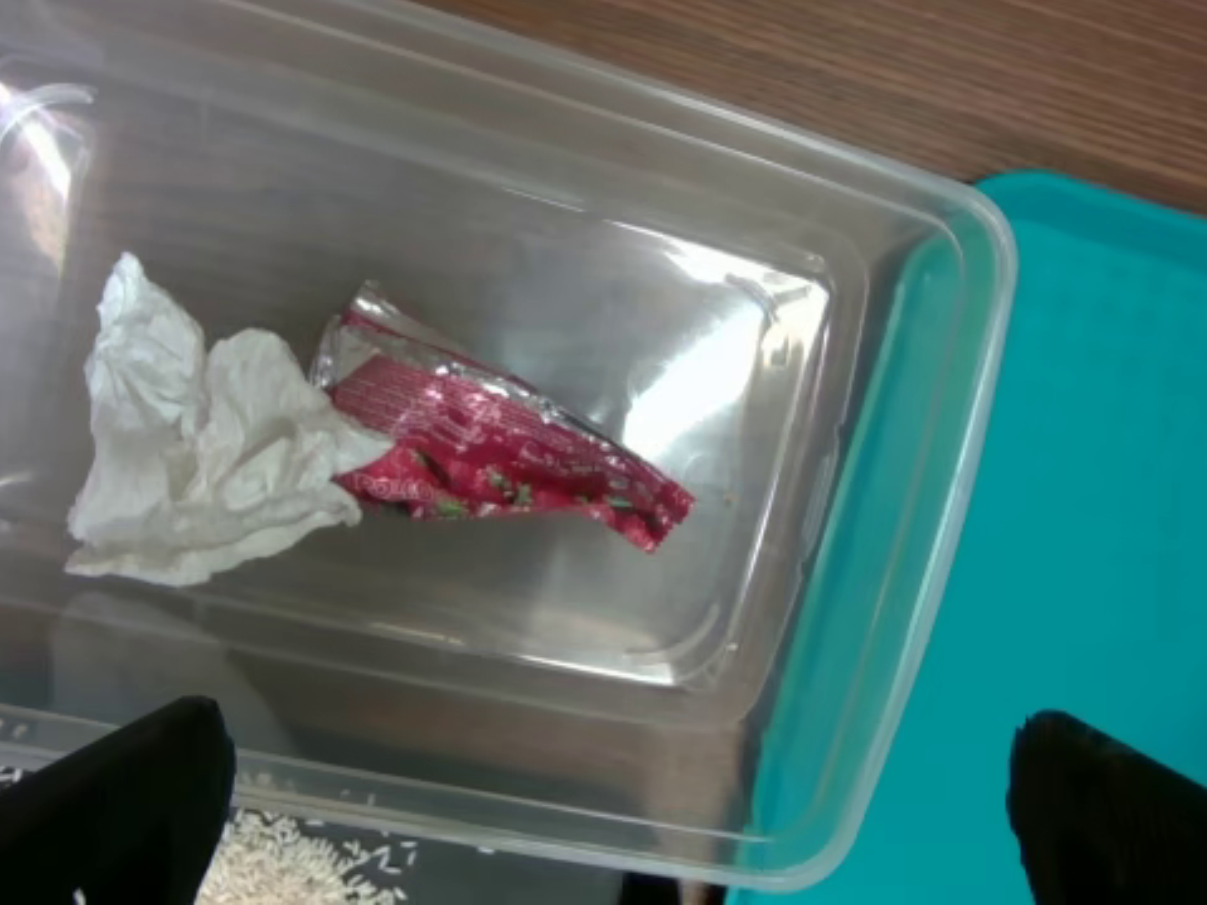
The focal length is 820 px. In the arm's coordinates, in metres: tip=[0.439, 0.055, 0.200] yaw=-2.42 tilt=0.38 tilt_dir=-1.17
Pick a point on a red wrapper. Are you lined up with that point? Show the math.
Red wrapper: at (497, 455)
Spot straight below the gripper: (554, 508)
Offset right in the picture ≈ -0.018 m
Offset up in the picture ≈ 0.017 m
Picture right, in the arm's axes = (cos(yaw), sin(yaw)) = (cos(-2.42), sin(-2.42)) = (-0.751, -0.661)
Picture up, in the arm's axes = (-sin(yaw), cos(yaw)) = (0.661, -0.751)
Move = offset right * picture right + offset up * picture up = -0.018 * (-0.751, -0.661) + 0.017 * (0.661, -0.751) = (0.025, -0.001) m
Target = tip + move = (0.439, 0.055) + (0.025, -0.001) = (0.464, 0.054) m
Distance to move = sqrt(0.025^2 + (-0.001)^2) = 0.025 m
Lined up (within 0.02 m)? 0.025 >= 0.02, so no
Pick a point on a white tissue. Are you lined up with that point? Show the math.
White tissue: at (228, 442)
Spot straight below the gripper: (554, 508)
Offset right in the picture ≈ -0.096 m
Offset up in the picture ≈ 0.023 m
Picture right, in the arm's axes = (cos(yaw), sin(yaw)) = (cos(-2.42), sin(-2.42)) = (-0.751, -0.661)
Picture up, in the arm's axes = (-sin(yaw), cos(yaw)) = (0.661, -0.751)
Move = offset right * picture right + offset up * picture up = -0.096 * (-0.751, -0.661) + 0.023 * (0.661, -0.751) = (0.087, 0.046) m
Target = tip + move = (0.439, 0.055) + (0.087, 0.046) = (0.526, 0.101) m
Distance to move = sqrt(0.087^2 + 0.046^2) = 0.098 m
Lined up (within 0.02 m)? 0.098 >= 0.02, so no
